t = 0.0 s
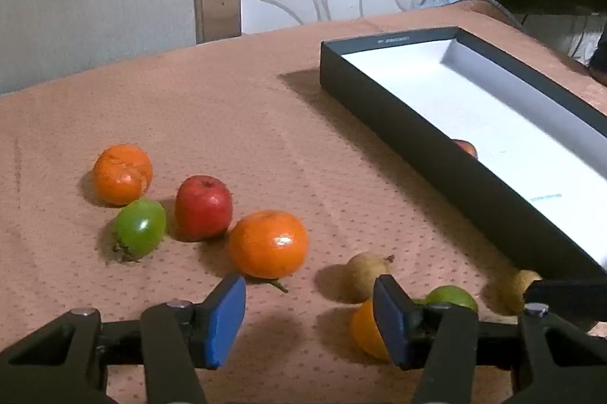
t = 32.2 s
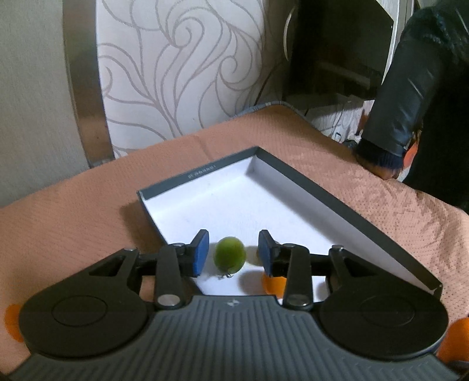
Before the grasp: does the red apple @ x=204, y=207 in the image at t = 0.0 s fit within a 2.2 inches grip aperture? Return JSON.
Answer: {"result": true}
